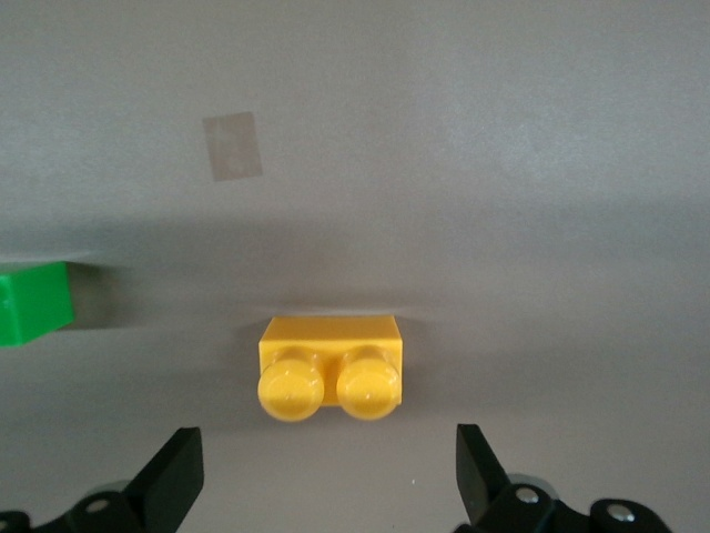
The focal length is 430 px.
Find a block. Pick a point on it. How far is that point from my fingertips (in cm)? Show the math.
Where the fingertips would meet: pixel (331, 434), depth ≈ 16.4 cm
Block: pixel (328, 361), depth ≈ 18.8 cm
Ahead = object depth - fingertip depth = 18.8 - 16.4 = 2.4 cm
Right of the fingertips ≈ -0.3 cm
Down from the fingertips ≈ -2.3 cm
Distance = √(ahead² + right² + down²) = √(2.4² + (-0.3)² + (-2.3)²) = 3.3 cm
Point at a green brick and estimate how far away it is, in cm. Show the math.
Position in the image: (36, 300)
Edge pixels: (33, 267), (37, 337)
Size in pixels = √((37 - 33)² + (337 - 267)²) = 70 px
Real size ≈ 3.1 cm
Depth = focal length · real size / size in pixels = 430 · 3.1 / 70 = 19.0 cm
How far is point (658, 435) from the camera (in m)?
0.24
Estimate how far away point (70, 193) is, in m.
0.20
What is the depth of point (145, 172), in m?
0.20
